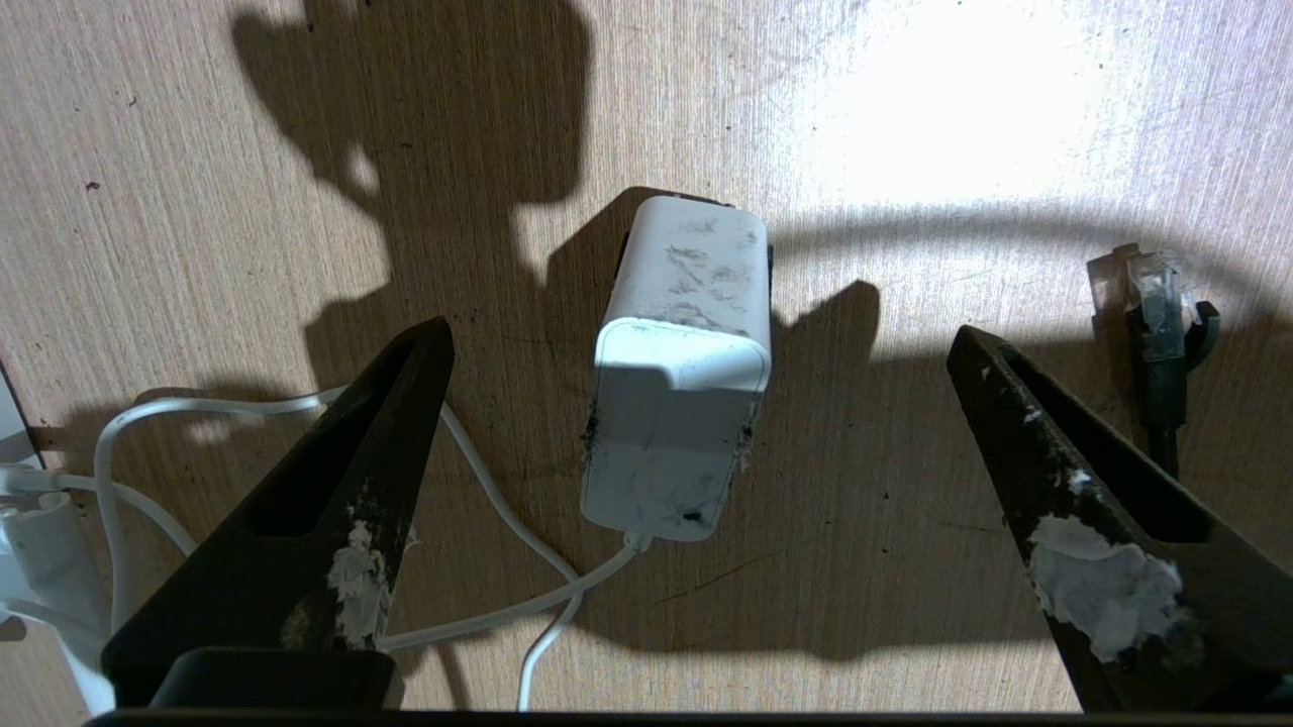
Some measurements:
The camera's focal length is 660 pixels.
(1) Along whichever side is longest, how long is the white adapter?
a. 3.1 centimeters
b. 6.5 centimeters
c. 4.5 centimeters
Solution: b
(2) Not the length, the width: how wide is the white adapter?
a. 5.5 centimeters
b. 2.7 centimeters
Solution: b
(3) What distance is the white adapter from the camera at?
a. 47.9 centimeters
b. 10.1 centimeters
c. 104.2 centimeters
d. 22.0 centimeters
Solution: b
